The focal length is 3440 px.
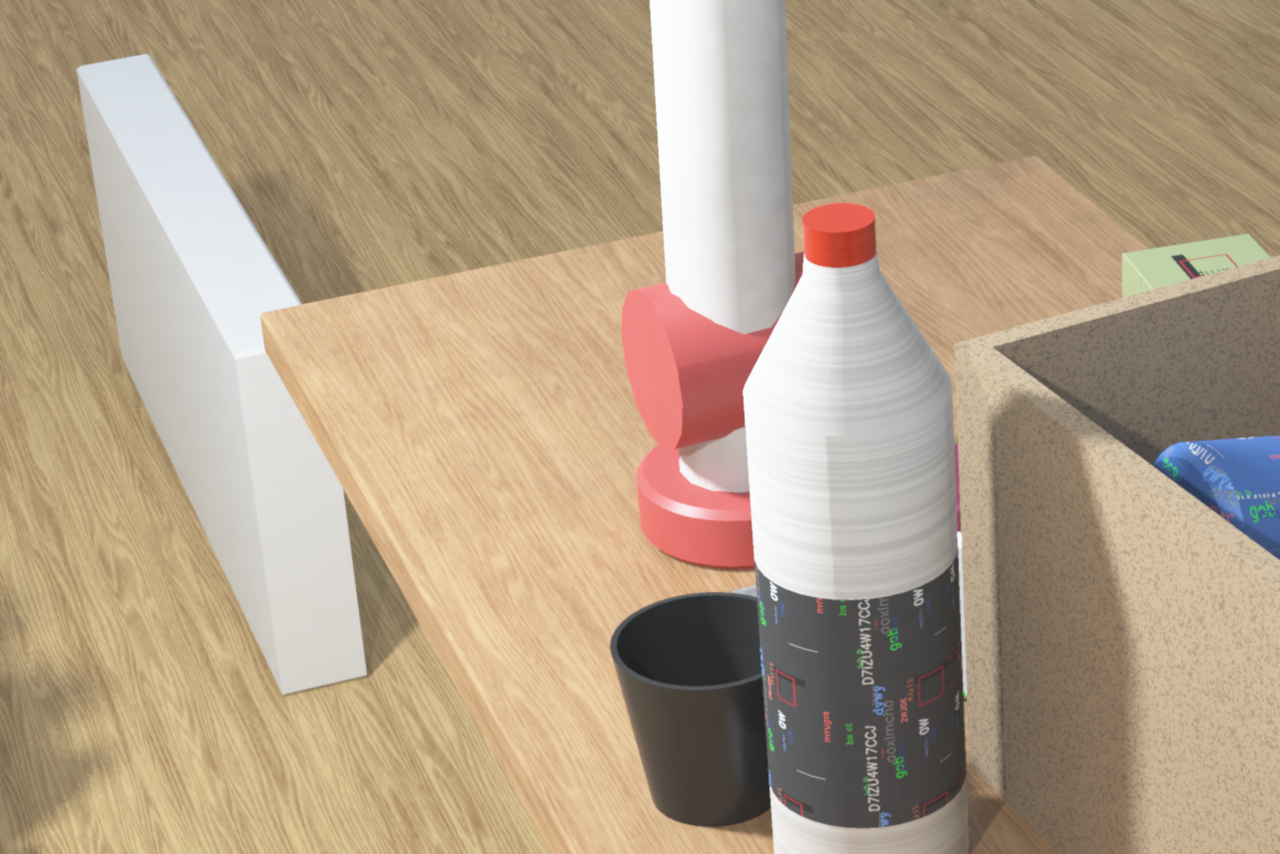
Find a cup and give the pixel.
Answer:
[697, 725]

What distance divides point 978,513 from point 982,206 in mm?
683

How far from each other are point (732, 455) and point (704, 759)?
0.27 meters

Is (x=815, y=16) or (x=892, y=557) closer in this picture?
(x=892, y=557)

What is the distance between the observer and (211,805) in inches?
107.78

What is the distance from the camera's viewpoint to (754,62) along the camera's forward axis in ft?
5.51

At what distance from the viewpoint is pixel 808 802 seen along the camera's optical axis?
1.50 metres

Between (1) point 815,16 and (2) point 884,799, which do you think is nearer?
(2) point 884,799

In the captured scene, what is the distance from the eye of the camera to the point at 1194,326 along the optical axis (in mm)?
1545

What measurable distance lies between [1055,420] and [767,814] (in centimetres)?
26.1

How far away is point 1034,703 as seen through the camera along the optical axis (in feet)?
5.00

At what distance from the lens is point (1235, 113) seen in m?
3.86

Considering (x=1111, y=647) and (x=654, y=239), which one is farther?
(x=654, y=239)

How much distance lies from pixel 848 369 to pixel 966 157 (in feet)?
7.95

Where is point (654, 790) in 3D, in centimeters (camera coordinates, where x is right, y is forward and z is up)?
(0.7, 158.7, -16.8)

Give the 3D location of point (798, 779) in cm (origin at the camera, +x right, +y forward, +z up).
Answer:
(6.9, 150.1, -15.4)

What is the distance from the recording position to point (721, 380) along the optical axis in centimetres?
174.7

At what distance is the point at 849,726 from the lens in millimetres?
1474
